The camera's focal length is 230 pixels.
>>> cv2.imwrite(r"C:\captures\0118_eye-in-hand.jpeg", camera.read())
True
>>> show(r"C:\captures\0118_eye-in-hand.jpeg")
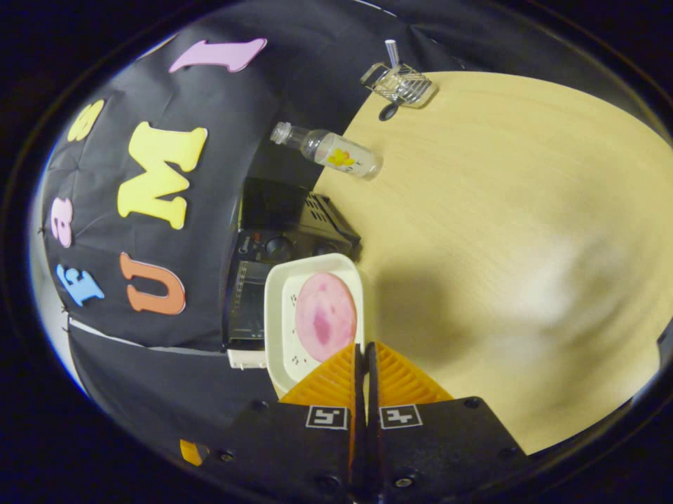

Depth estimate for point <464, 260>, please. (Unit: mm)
213 millimetres
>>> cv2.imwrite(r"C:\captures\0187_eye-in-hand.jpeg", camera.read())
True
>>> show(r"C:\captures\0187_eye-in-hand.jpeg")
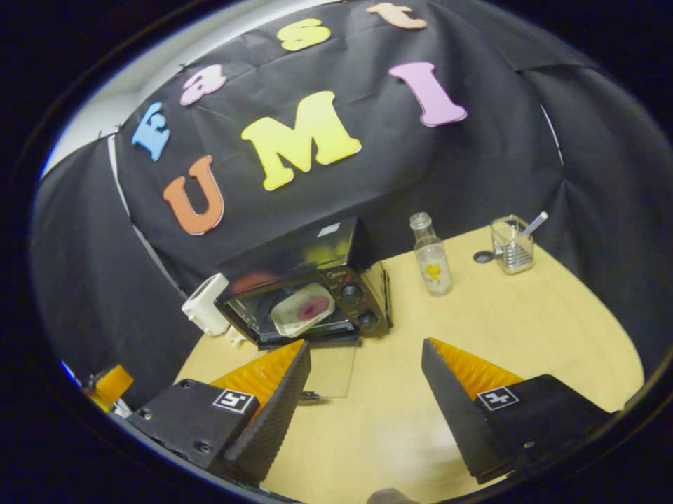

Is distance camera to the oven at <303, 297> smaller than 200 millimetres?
No
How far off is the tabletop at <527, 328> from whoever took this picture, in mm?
246 millimetres
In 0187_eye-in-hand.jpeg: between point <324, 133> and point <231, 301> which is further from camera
Point <324, 133>
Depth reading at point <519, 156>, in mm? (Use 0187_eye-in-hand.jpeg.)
495 millimetres
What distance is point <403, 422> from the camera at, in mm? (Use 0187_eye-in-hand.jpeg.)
215 millimetres
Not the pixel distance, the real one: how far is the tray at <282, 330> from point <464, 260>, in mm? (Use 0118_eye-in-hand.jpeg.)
215 millimetres
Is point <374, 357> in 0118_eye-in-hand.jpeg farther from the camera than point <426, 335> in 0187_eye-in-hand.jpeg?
No
